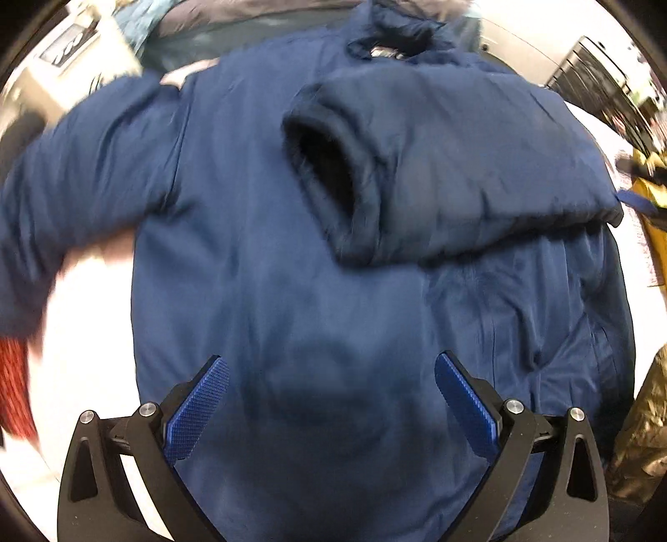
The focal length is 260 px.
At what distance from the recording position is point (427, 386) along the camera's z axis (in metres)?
0.155

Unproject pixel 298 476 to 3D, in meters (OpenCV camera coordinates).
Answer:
(-0.023, 0.134, 0.137)

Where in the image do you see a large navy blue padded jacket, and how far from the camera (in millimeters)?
(267, 258), 166 millimeters

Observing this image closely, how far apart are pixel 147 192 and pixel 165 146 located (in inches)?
1.84

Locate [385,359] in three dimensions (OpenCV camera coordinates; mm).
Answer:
(35, 51, 158)

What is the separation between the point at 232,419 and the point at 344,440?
7.6 cm

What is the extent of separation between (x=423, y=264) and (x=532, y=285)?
0.335 feet

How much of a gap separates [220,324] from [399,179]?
144 millimetres

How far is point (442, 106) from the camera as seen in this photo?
0.150 metres

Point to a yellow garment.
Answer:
[651,195]

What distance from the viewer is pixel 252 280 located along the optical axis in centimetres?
16.2

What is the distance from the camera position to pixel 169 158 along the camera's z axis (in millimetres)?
167

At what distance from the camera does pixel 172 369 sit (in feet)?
0.479

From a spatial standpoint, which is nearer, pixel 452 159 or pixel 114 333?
pixel 452 159

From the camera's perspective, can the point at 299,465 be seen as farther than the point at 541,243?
No

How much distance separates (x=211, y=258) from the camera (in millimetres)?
166

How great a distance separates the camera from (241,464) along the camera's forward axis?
0.136 meters

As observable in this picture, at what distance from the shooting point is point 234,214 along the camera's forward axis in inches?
6.75
